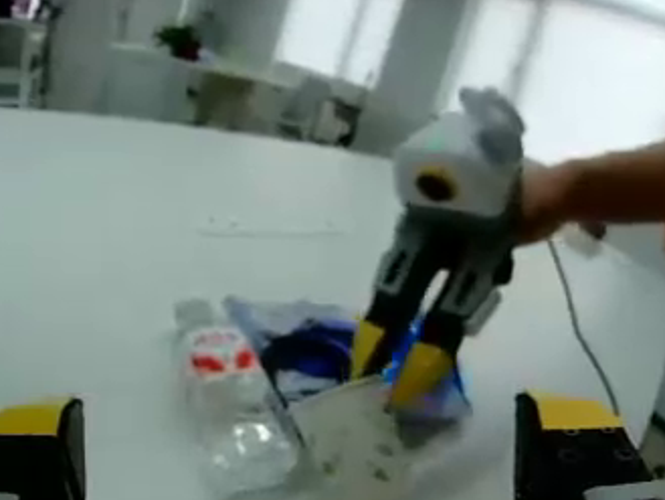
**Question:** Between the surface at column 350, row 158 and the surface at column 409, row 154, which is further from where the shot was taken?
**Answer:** surface at column 350, row 158

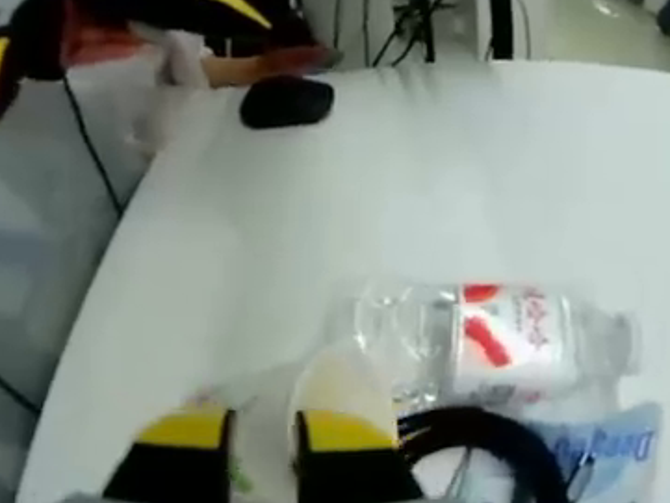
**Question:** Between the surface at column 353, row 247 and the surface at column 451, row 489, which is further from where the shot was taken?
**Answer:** surface at column 353, row 247

